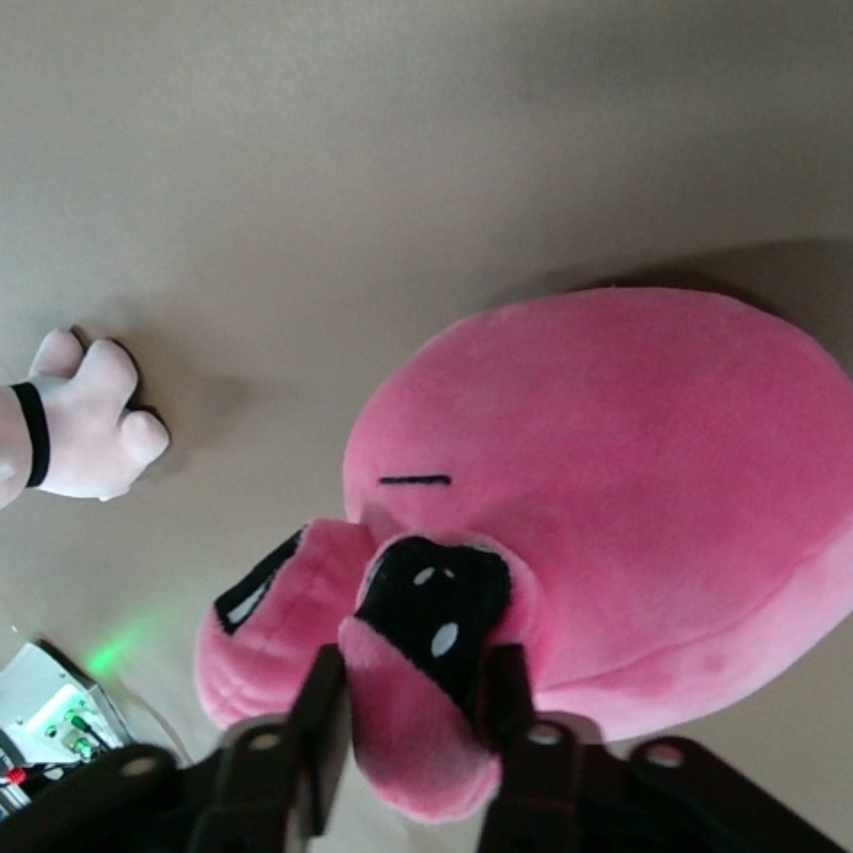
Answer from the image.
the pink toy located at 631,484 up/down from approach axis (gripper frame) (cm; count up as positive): 4.3
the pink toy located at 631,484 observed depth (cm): 17.9
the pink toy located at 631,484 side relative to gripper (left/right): right
